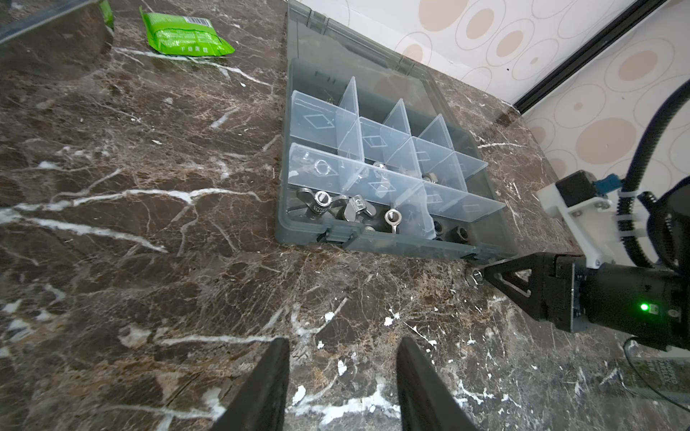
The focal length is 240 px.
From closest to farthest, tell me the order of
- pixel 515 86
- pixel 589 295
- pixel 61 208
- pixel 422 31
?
pixel 61 208 < pixel 589 295 < pixel 422 31 < pixel 515 86

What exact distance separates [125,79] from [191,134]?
76mm

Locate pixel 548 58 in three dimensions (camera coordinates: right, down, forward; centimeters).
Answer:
(54.7, -38.9, 64.2)

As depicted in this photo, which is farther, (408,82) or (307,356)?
(408,82)

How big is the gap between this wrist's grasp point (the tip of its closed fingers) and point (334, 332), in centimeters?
13.0

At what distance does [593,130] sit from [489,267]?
23.78 inches

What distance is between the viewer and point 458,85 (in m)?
0.586

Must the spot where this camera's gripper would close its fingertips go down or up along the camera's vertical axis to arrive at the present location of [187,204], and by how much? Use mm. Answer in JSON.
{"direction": "up", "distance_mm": 59}

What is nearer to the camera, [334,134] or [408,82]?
[334,134]

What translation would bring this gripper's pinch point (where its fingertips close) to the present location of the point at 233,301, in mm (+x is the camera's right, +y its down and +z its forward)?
(-86, 14, 98)

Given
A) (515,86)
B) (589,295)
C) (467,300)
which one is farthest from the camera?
(515,86)

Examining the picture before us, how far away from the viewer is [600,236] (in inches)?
9.35

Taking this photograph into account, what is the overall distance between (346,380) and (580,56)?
0.905m

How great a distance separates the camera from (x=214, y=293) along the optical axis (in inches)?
7.42

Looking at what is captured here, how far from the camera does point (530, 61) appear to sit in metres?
0.645

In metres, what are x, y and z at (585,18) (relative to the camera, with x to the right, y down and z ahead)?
(0.572, -0.433, 0.570)

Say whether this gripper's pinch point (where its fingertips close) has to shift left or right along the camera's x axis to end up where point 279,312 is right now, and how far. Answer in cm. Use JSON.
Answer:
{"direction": "left", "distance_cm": 5.2}

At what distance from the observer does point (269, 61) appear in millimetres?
329

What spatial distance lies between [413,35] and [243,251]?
579 millimetres

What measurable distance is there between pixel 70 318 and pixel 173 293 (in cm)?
5.3

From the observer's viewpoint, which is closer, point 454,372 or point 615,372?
point 454,372

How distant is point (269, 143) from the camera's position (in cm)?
27.2

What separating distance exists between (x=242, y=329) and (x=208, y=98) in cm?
22.4

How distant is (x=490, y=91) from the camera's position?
27.64 inches

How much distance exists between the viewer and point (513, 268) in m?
0.285

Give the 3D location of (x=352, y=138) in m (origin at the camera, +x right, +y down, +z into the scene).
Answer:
(0.011, -0.078, 0.267)

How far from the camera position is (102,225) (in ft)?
0.578
